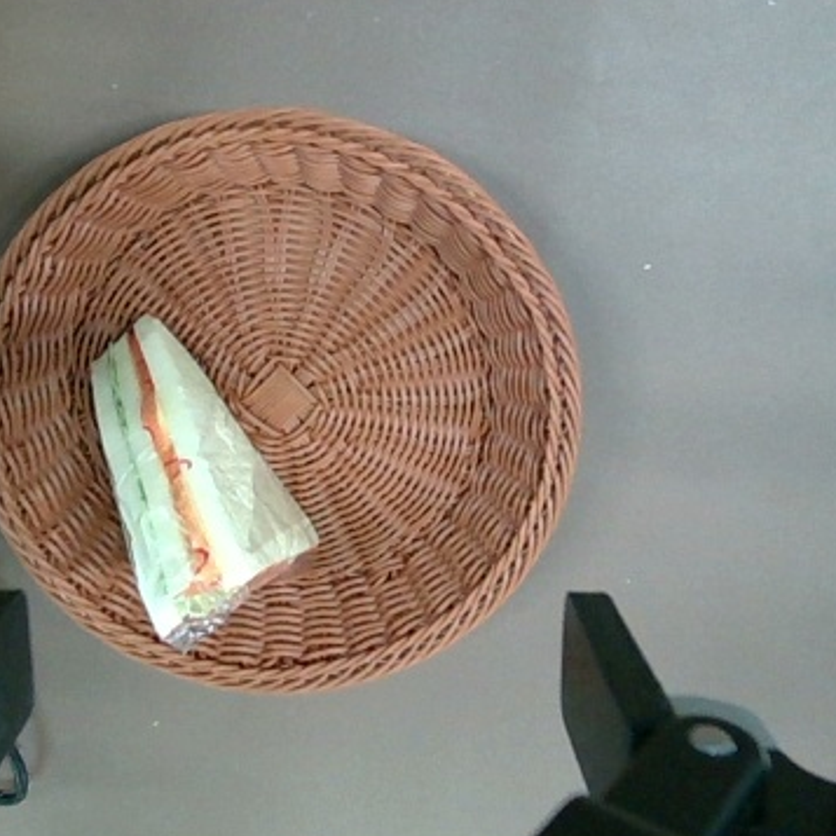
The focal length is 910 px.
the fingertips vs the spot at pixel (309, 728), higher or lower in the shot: Higher.
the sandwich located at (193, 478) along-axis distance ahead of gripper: 23 cm.
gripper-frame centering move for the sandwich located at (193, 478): Left 7 cm, down 6 cm.
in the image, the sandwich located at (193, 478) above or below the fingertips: Above.
